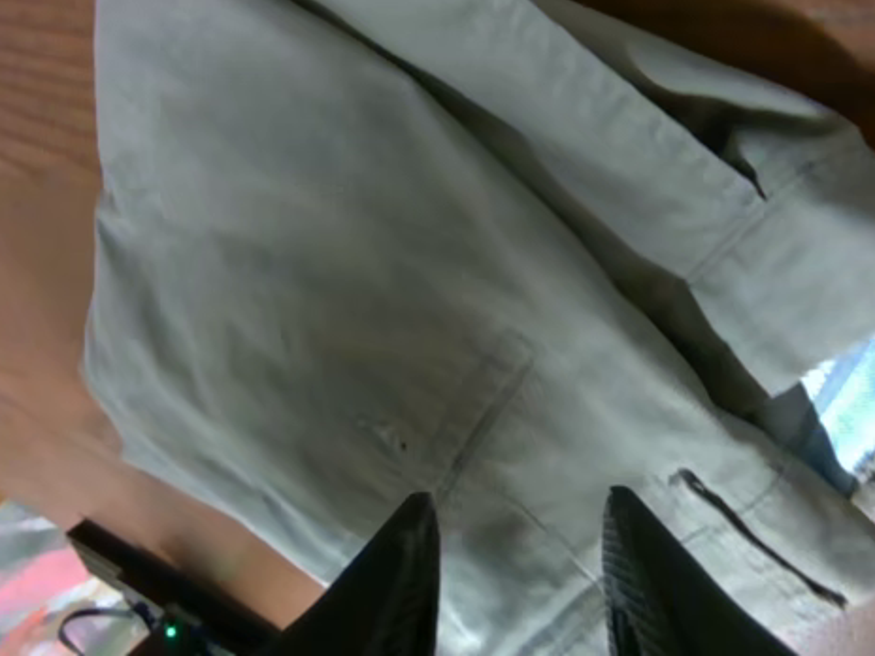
Question: how far do the fingers have to go forward to get to the shorts at column 351, row 261
Answer: Only counting the approach direction, the shorts at column 351, row 261 is forward of the fingertip plane by 132 millimeters.

Question: Where's the shorts at column 351, row 261 relative to the claw, left or right?
Answer: The side of the gripper that the shorts at column 351, row 261 is on is the left.

